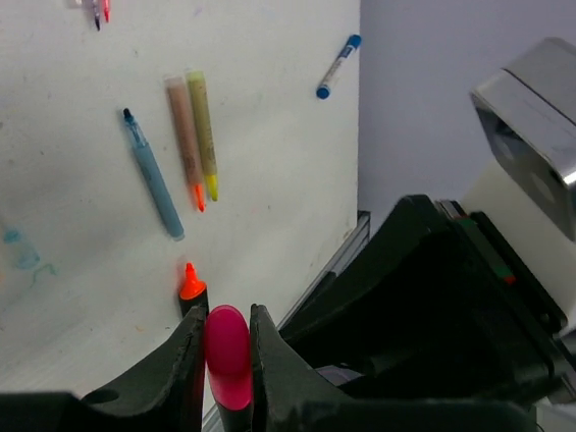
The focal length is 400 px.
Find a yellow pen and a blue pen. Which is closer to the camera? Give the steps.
Yellow pen: pixel (202, 127), depth ~ 31.2 cm
Blue pen: pixel (154, 175), depth ~ 27.7 cm
Comparison: 27.7 < 31.2
Closer: blue pen
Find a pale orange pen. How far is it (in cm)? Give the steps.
Location: (185, 140)
Endpoints: (174, 78), (202, 211)
Size in the image = sqrt((202 - 174)**2 + (211 - 78)**2) = 136 px
Physical size ~ 10.5 cm
Depth = focal length * physical size / size in the image = 400 * 10.5 / 136 = 30.9 cm
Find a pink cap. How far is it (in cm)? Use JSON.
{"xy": [228, 363], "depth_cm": 12.5}
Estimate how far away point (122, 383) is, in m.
0.077
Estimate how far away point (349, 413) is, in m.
0.033
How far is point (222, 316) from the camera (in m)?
0.134
